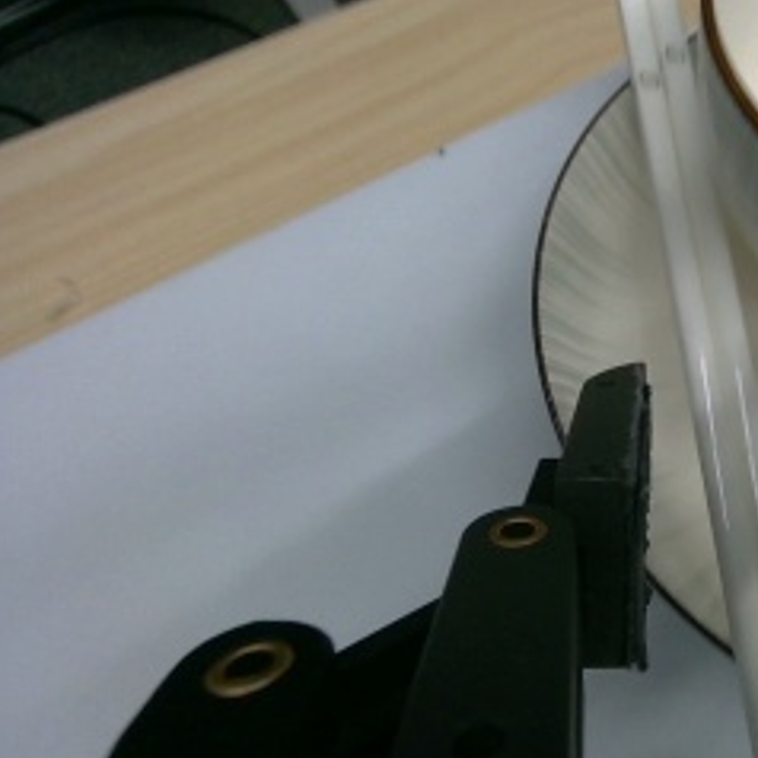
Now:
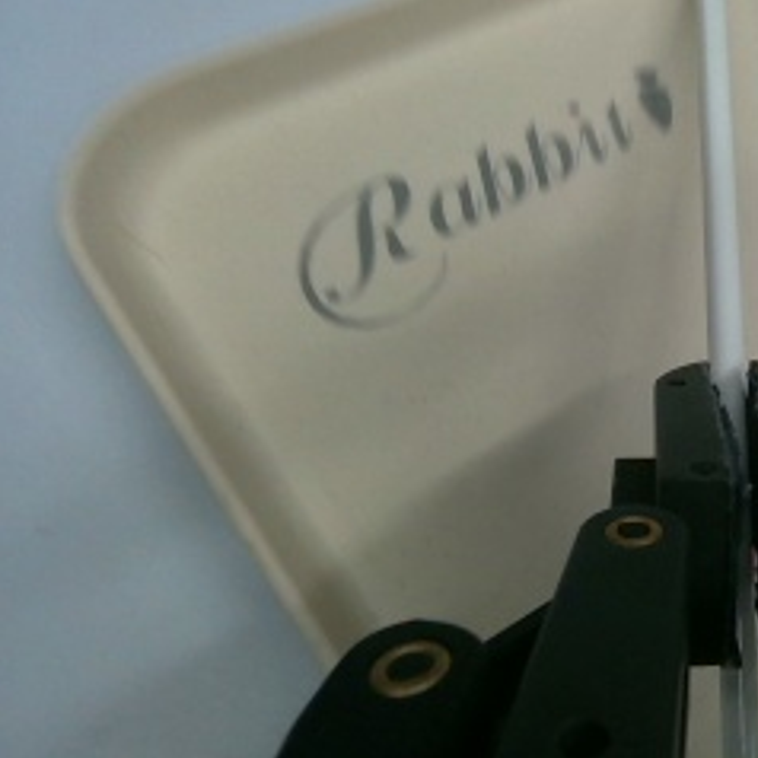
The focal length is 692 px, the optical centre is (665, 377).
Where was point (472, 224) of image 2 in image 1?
out of view
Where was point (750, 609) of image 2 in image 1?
on the gripper
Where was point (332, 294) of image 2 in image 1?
out of view
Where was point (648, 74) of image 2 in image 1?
out of view
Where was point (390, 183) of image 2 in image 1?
out of view
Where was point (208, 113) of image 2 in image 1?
out of view
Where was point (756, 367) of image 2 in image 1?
on the gripper
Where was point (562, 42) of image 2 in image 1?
out of view
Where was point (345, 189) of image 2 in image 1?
out of view
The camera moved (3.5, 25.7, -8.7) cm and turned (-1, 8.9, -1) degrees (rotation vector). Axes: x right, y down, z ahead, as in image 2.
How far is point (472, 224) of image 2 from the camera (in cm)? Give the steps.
Match in image 1: out of view, so can't triangulate
Estimated depth: about 15.4 cm
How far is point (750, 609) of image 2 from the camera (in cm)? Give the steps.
Match in image 1: it moves with the camera, so can't triangulate
Estimated depth: about 9.2 cm
